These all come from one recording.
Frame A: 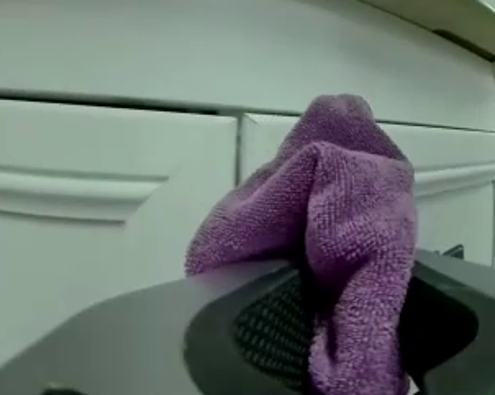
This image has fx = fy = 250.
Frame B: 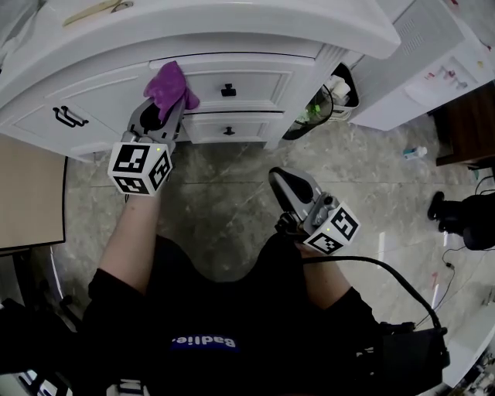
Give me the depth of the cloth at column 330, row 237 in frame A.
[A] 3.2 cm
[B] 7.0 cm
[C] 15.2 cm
B
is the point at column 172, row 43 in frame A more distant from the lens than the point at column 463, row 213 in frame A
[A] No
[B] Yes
A
